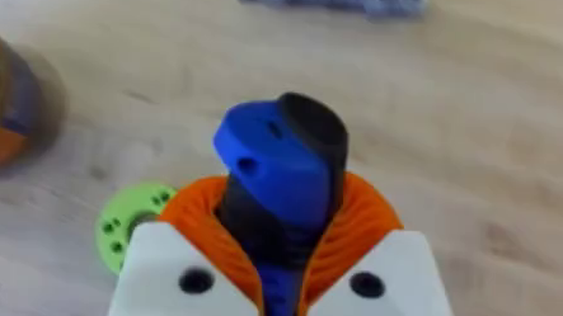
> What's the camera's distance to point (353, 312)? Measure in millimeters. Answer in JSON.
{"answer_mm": 107}
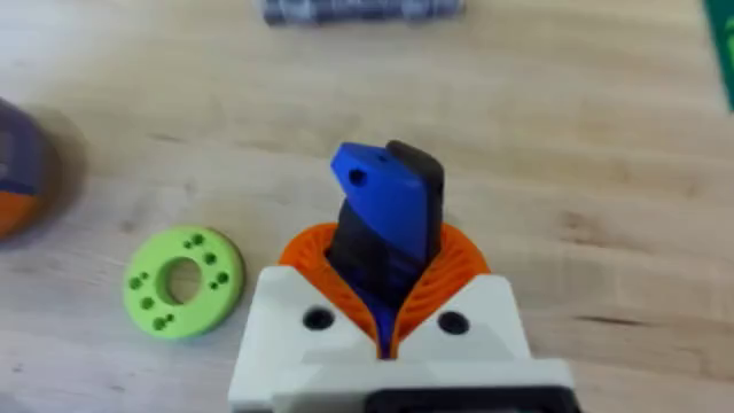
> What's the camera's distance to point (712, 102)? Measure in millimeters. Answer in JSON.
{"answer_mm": 380}
